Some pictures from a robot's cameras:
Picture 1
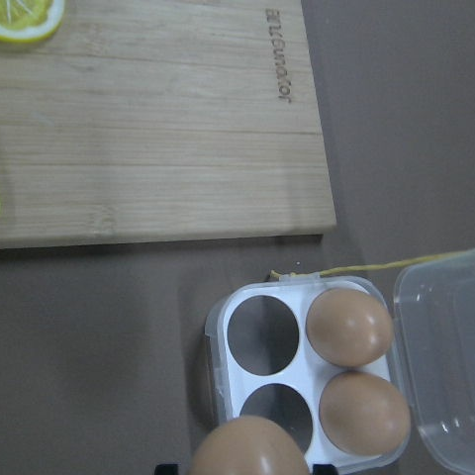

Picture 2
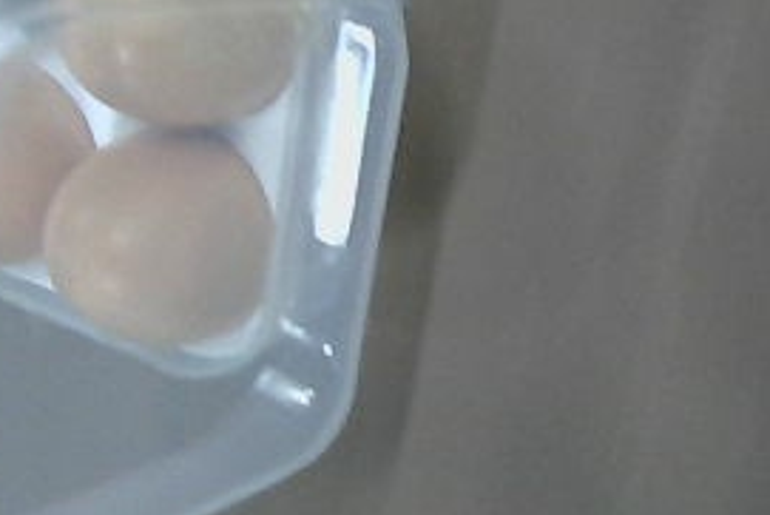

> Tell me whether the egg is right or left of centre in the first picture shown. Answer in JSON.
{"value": "right"}
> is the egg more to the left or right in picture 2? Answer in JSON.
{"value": "left"}
